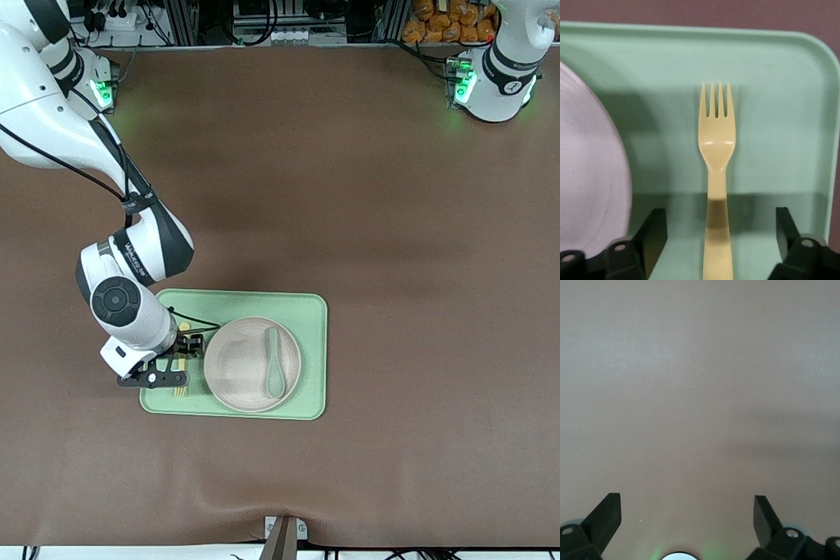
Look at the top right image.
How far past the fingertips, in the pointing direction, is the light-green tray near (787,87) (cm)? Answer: 1.2 centimetres
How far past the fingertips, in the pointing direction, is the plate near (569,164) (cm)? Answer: 1.5 centimetres
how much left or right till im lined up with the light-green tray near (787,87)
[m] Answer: 0.044 metres to the right
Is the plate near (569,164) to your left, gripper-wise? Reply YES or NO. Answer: YES
